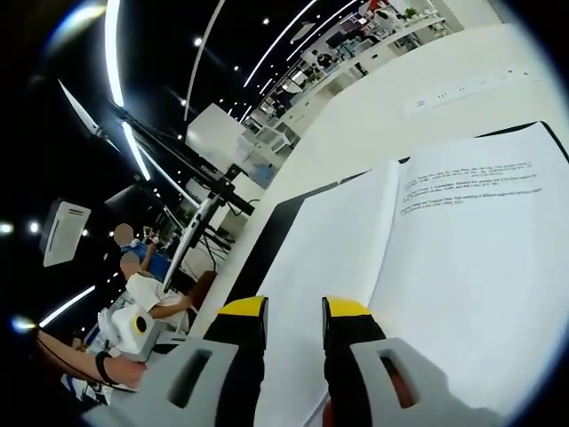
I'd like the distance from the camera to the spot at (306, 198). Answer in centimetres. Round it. 32 centimetres from the camera.
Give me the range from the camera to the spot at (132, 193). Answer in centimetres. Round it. The camera is 119 centimetres from the spot at (132, 193).
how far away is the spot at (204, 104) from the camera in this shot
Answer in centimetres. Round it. It's 375 centimetres away.
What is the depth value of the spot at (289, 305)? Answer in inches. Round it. Close to 7 inches.
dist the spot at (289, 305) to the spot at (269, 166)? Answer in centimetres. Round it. Straight line: 394 centimetres.
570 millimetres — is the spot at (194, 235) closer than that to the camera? yes
